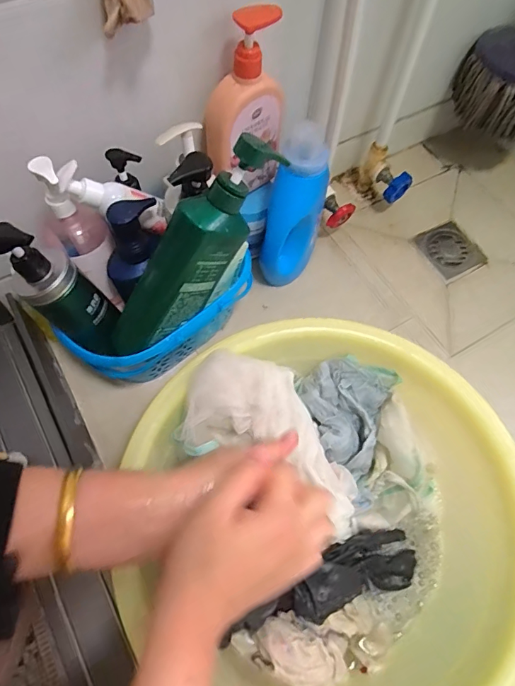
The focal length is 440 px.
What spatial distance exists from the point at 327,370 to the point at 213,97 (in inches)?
13.70

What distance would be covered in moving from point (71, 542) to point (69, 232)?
34.1 centimetres

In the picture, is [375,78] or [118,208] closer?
[118,208]

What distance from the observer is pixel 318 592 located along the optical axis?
0.430m

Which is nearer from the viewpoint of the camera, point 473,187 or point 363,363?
point 363,363

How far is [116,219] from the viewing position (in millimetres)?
444

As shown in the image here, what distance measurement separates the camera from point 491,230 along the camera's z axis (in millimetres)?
785

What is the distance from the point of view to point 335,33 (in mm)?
531

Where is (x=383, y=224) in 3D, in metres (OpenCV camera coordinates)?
(0.227, -0.214, 0.790)

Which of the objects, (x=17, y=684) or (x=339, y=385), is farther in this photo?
(x=17, y=684)

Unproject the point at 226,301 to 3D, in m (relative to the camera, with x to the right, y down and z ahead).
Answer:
(-0.038, -0.051, 0.537)

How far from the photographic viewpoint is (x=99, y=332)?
0.526 m

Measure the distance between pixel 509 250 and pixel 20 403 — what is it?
2.773 ft

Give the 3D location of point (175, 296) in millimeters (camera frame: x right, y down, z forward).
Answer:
(-87, -49, 464)

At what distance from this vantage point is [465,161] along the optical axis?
858 mm

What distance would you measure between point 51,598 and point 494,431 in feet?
1.707

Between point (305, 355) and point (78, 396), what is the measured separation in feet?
1.060

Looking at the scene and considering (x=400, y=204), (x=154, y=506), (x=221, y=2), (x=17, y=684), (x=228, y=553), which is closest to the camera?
(x=228, y=553)

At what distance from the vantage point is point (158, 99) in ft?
1.702

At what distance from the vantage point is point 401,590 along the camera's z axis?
48.0cm

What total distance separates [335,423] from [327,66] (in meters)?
0.451

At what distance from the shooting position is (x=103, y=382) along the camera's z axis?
617mm

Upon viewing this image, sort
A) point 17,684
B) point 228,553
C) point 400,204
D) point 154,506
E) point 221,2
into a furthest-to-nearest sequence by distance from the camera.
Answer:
1. point 400,204
2. point 17,684
3. point 221,2
4. point 154,506
5. point 228,553
